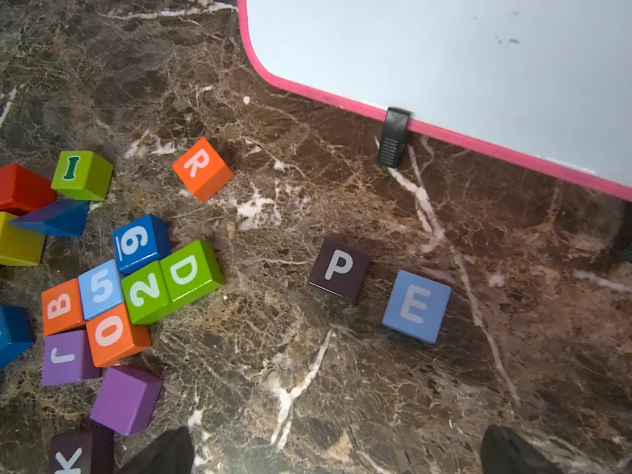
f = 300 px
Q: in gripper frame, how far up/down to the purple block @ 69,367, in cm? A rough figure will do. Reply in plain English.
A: The up/down offset of the purple block @ 69,367 from the tool axis, in the end effector's frame, is 5 centimeters down.
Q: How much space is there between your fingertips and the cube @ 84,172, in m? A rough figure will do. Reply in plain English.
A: The cube @ 84,172 sits 0.25 meters from the gripper's fingertips.
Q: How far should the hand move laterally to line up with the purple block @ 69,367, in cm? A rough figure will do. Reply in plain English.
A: Measured sideways from the fingers, the position of the purple block @ 69,367 is 17 centimeters left.
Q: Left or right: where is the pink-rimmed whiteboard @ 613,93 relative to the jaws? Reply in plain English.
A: To reach the pink-rimmed whiteboard @ 613,93, the hand has to go right.
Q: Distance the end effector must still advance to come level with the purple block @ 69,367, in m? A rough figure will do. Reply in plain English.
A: Only counting the approach direction, the purple block @ 69,367 is forward of the fingertip plane by 0.08 meters.
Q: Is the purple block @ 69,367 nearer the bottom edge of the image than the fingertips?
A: No.
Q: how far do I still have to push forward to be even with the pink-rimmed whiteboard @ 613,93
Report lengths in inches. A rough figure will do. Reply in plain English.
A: The remaining forward travel before the fingers are even with the pink-rimmed whiteboard @ 613,93 is 4 inches.
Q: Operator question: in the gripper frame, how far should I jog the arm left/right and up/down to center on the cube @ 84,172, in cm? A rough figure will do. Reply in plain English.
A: To center the cube @ 84,172 on the tool axis, the gripper moves 18 centimeters left and 5 centimeters up.
